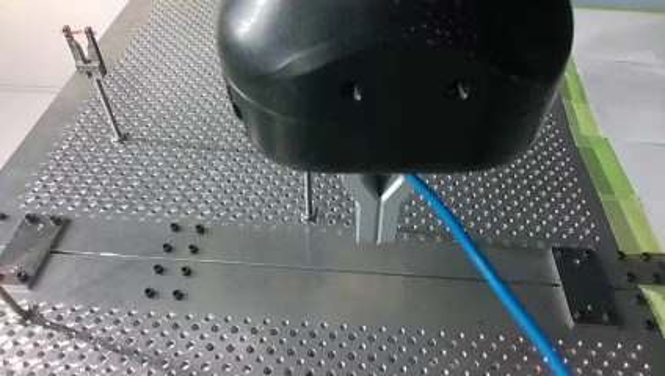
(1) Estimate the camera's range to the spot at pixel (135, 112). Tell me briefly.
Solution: 72.2 cm, roughly.
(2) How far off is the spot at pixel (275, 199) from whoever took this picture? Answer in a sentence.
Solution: The depth is 60.9 cm.
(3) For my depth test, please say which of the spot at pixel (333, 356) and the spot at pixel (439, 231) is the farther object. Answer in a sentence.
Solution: I think the spot at pixel (439, 231).
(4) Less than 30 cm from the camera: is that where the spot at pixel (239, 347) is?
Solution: No
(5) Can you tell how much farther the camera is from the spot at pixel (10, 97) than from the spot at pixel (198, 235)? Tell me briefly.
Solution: Around 129.3 cm deeper.
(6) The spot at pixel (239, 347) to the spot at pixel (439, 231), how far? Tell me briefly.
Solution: Roughly 26.9 cm.
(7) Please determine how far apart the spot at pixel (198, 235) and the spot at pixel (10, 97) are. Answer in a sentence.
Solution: It comes to 175.8 cm.
